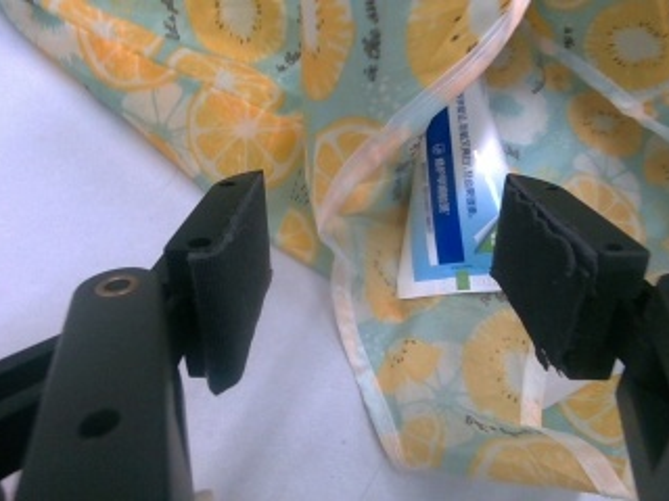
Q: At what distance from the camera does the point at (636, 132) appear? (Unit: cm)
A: About 23.3 cm.
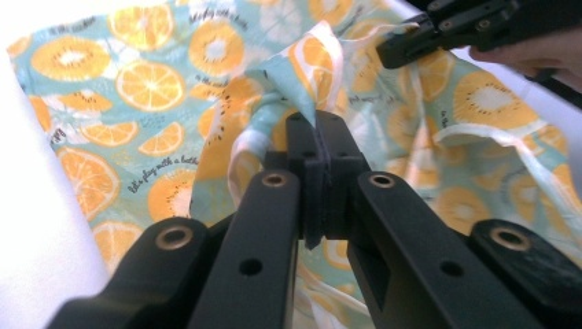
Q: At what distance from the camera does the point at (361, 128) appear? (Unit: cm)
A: About 26.0 cm.
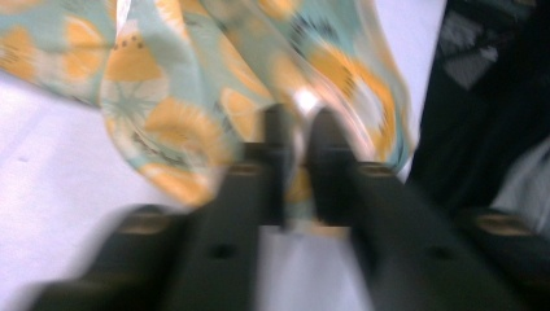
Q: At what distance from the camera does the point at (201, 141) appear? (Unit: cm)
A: About 14.6 cm.
